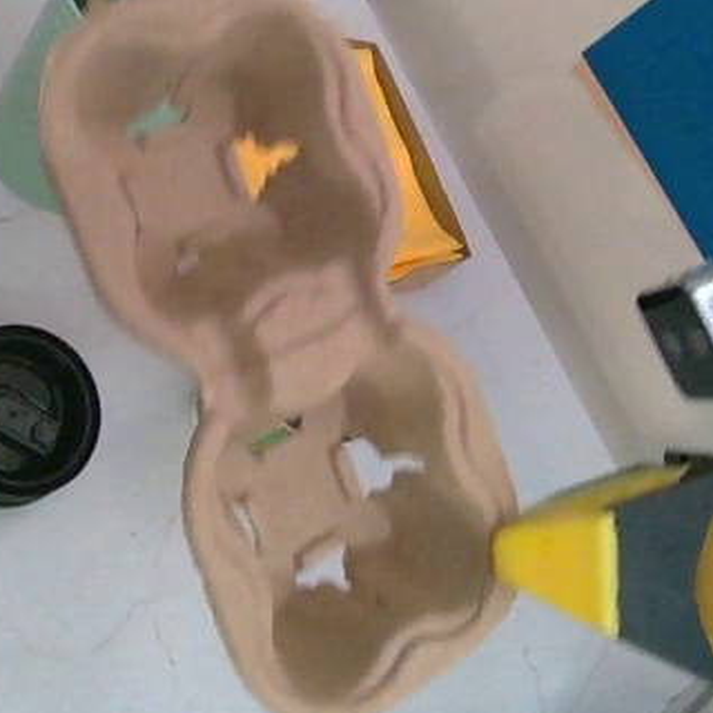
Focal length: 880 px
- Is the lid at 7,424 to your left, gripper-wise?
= yep
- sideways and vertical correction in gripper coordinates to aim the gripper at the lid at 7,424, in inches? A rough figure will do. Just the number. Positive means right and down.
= (-5, 9)
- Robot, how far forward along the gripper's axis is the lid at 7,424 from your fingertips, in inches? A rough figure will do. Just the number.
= 12
